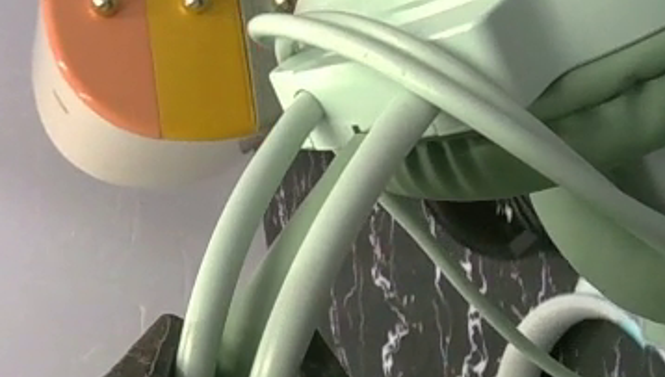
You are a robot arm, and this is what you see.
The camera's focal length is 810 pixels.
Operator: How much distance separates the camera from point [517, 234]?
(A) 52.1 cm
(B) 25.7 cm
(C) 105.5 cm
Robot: A
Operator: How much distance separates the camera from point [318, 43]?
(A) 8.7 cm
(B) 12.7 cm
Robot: B
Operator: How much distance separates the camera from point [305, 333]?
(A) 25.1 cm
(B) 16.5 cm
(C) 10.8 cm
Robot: C
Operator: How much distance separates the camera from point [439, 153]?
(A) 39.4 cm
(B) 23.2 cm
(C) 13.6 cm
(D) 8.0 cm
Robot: C
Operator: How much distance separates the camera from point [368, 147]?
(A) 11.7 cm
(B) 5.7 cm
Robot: A
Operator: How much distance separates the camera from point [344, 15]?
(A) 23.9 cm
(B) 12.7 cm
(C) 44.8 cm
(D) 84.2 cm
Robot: B
